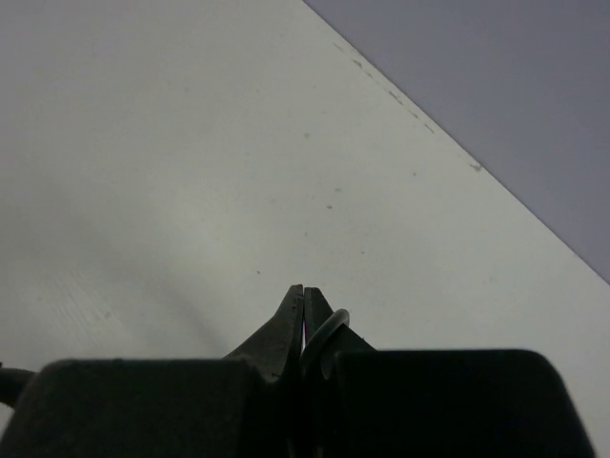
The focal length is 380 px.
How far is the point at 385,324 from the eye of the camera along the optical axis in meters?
0.433

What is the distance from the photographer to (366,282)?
448 mm

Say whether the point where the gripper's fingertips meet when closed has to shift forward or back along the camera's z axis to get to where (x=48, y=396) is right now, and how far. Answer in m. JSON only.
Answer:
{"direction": "back", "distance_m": 0.117}

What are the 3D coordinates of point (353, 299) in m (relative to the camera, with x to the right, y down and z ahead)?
(0.051, 0.079, 0.440)

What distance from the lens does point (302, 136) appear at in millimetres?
507

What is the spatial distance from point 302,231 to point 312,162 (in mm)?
97

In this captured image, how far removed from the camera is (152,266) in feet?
1.423

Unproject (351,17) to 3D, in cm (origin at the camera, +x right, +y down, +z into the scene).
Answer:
(6.0, -30.7, 53.4)

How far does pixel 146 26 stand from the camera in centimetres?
54.8

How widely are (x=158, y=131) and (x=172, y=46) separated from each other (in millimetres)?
145

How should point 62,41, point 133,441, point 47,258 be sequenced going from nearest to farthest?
point 133,441 < point 47,258 < point 62,41

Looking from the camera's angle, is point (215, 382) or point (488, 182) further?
point (488, 182)

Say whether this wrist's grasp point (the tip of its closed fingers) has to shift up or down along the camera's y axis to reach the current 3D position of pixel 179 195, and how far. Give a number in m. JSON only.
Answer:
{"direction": "up", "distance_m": 0.069}

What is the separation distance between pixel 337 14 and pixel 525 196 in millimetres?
371

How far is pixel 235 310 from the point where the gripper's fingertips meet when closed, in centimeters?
29.6

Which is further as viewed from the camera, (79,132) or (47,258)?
(79,132)

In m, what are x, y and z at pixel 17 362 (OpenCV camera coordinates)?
(-0.307, 0.137, 0.390)

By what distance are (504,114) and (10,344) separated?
24.03 inches

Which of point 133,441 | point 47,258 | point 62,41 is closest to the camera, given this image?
point 133,441

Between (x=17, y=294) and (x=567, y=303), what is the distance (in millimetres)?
646

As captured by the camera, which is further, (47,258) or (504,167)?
(504,167)

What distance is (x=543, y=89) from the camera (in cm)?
39.0

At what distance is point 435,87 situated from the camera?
0.498 m

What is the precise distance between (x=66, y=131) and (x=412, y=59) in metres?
0.464

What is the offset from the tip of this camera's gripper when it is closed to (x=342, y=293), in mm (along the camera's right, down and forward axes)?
(41, 49, 293)

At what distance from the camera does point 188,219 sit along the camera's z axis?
17.95 inches

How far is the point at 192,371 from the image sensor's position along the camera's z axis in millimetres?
34
